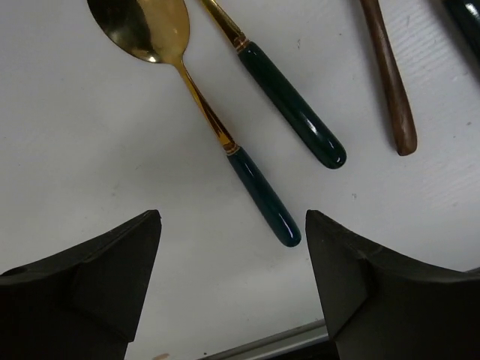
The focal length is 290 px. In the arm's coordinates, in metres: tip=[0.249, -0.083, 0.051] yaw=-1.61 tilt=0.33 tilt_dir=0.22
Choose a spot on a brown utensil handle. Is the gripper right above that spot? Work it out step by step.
Brown utensil handle: at (399, 106)
Where the gripper would land: (237, 179)
Gap right in the picture: about 0.083 m
Gap up in the picture: about 0.046 m
Picture right, in the arm's axes = (cos(yaw), sin(yaw)) = (cos(-1.61), sin(-1.61)) = (-0.039, -0.999)
Picture up, in the arm's axes = (-sin(yaw), cos(yaw)) = (0.999, -0.039)
Move = gap right * picture right + gap up * picture up = 0.083 * (-0.039, -0.999) + 0.046 * (0.999, -0.039) = (0.043, -0.085) m
Target = tip + move = (0.249, -0.083) + (0.043, -0.085) = (0.292, -0.168) m
Length of the move = sqrt(0.043^2 + (-0.085)^2) = 0.095 m
Lined up (within 0.02 m)? 0.095 >= 0.02, so no
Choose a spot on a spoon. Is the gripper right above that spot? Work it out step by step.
Spoon: at (316, 135)
Where the gripper would land: (237, 179)
Gap right in the picture: about 0.043 m
Gap up in the picture: about 0.032 m
Picture right, in the arm's axes = (cos(yaw), sin(yaw)) = (cos(-1.61), sin(-1.61)) = (-0.039, -0.999)
Picture up, in the arm's axes = (-sin(yaw), cos(yaw)) = (0.999, -0.039)
Move = gap right * picture right + gap up * picture up = 0.043 * (-0.039, -0.999) + 0.032 * (0.999, -0.039) = (0.030, -0.044) m
Target = tip + move = (0.249, -0.083) + (0.030, -0.044) = (0.279, -0.127) m
Length of the move = sqrt(0.030^2 + (-0.044)^2) = 0.053 m
Lined up (within 0.02 m)? 0.053 >= 0.02, so no
